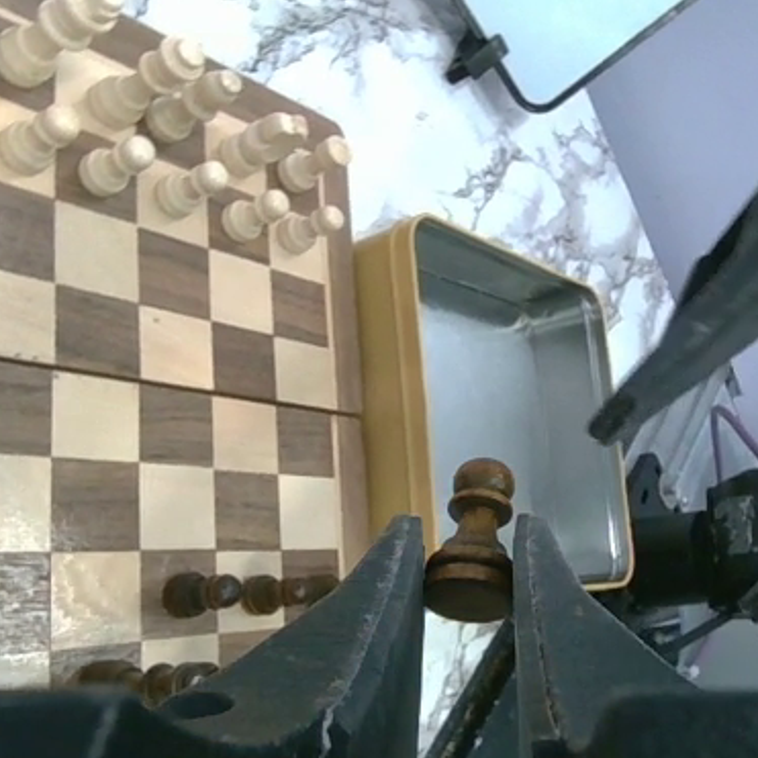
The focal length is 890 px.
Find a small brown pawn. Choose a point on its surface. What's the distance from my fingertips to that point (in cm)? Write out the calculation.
Where the fingertips would meet: pixel (469, 535), depth ≈ 14.9 cm
Small brown pawn: pixel (470, 564), depth ≈ 14.0 cm
Forward = object depth − fingertip depth = 14.0 − 14.9 = -0.9 cm
Right of the fingertips ≈ 0.1 cm
Down from the fingertips ≈ 0.4 cm
Straight-line distance = √(forward² + right² + down²) = √((-0.9)² + 0.1² + 0.4²) = 1.0 cm
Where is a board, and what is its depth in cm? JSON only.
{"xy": [3, 391], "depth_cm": 26.8}
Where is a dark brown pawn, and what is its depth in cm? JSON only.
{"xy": [195, 595], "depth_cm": 29.8}
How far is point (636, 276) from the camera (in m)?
0.74
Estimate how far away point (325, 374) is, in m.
0.38
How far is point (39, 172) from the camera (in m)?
0.29
